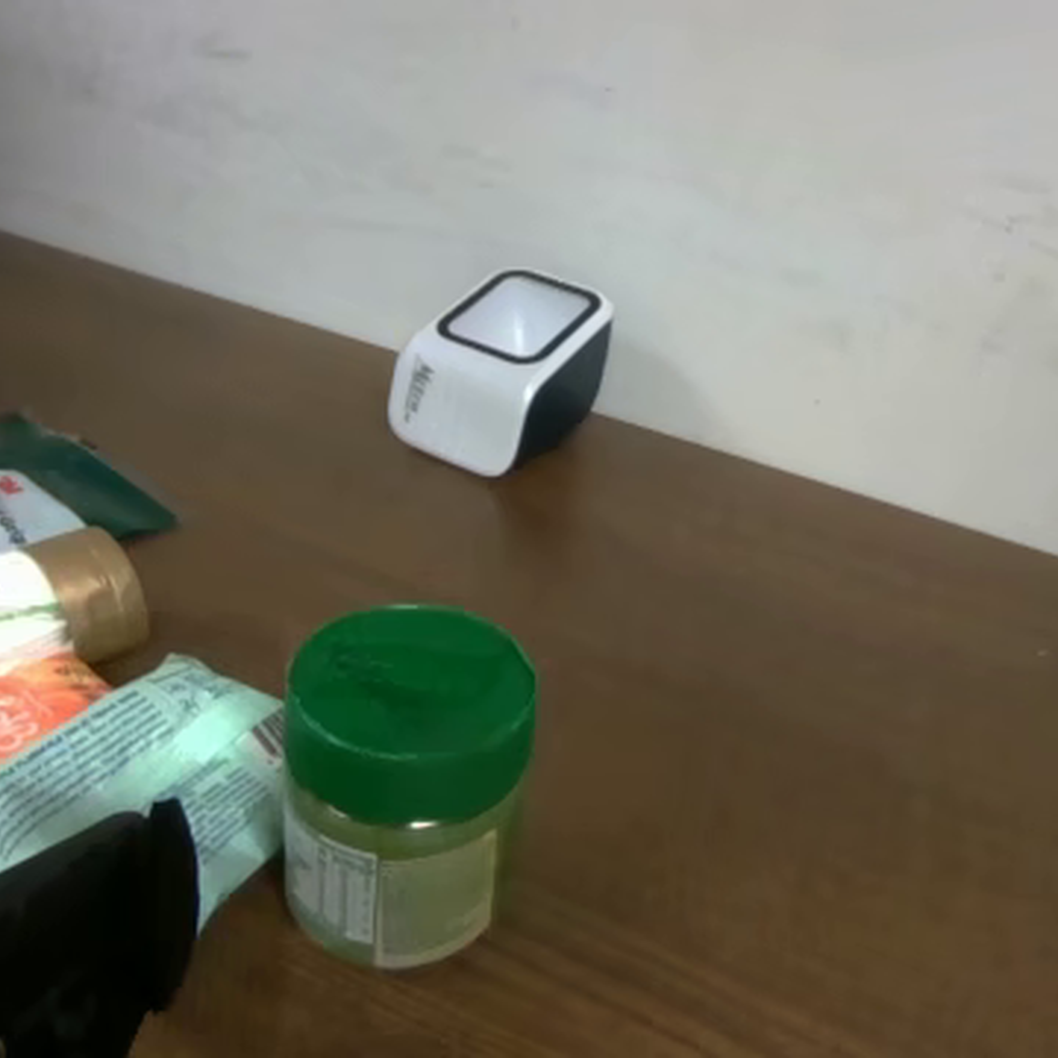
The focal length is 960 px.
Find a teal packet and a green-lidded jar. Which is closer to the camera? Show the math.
Teal packet: pixel (177, 736), depth ~ 28.1 cm
Green-lidded jar: pixel (407, 677), depth ~ 25.4 cm
Compare the depths: 25.4 < 28.1
Answer: green-lidded jar
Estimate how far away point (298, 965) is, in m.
0.266
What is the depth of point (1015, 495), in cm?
60.0
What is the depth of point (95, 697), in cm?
30.2
